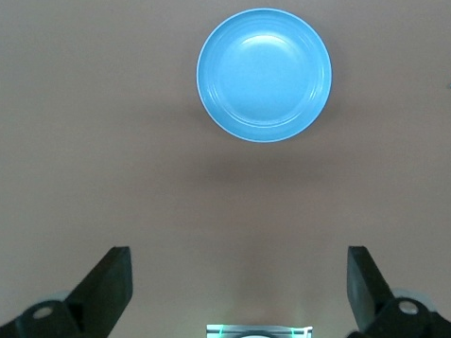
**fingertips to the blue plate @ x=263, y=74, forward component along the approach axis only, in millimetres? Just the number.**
400

